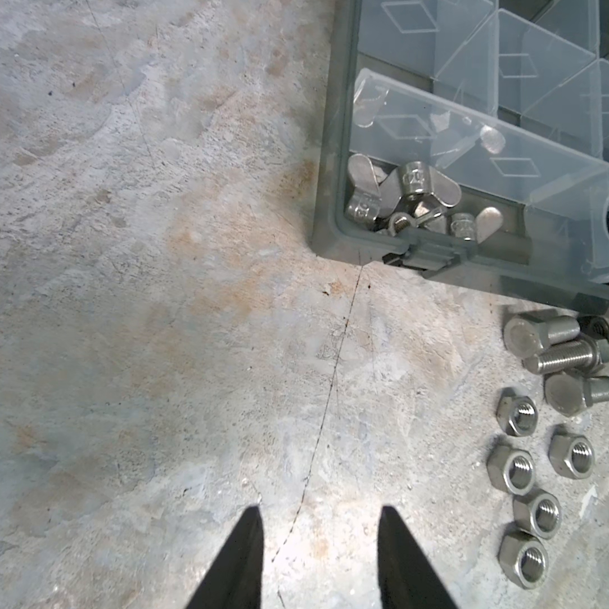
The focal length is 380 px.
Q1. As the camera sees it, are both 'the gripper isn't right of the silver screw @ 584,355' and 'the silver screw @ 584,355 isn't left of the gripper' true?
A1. yes

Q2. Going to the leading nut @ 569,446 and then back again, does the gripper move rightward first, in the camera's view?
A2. yes

